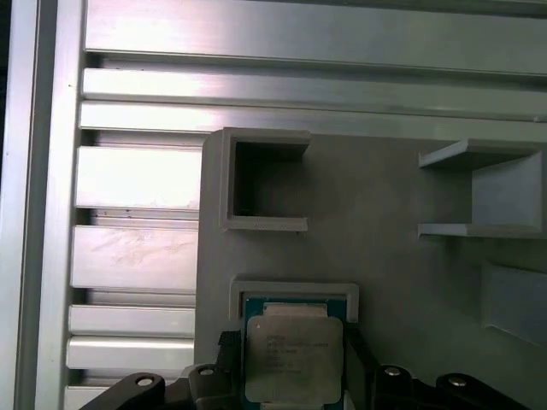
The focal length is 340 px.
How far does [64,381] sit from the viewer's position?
16.7cm

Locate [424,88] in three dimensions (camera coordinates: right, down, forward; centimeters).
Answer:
(8.0, -6.3, 17.7)

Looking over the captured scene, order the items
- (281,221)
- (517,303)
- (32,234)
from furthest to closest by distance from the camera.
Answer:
(32,234) → (517,303) → (281,221)

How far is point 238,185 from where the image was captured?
0.142 m

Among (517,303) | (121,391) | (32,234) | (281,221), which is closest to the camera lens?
(121,391)

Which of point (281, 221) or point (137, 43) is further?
point (137, 43)

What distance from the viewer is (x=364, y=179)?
16.7 centimetres

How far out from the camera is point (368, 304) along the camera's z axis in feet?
0.542

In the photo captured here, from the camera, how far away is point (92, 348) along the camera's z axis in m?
0.168

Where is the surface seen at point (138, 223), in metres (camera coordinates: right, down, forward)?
(-0.067, 0.007, 0.171)

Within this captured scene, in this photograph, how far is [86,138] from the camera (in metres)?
0.173

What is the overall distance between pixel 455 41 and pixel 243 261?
0.160 m

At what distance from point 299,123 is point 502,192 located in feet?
0.322

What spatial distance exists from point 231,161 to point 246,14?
9.6 cm

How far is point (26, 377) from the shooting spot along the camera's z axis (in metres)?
0.166

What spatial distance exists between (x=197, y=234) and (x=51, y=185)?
3.03 inches

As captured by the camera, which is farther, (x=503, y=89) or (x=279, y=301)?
(x=503, y=89)

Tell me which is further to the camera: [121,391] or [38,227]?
[38,227]

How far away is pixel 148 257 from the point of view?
0.170 meters

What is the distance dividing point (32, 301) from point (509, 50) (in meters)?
0.279

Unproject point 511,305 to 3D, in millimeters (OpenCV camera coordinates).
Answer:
(108, 44, 151)

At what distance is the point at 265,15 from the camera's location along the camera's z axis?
0.573ft

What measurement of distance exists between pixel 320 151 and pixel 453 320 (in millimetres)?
107
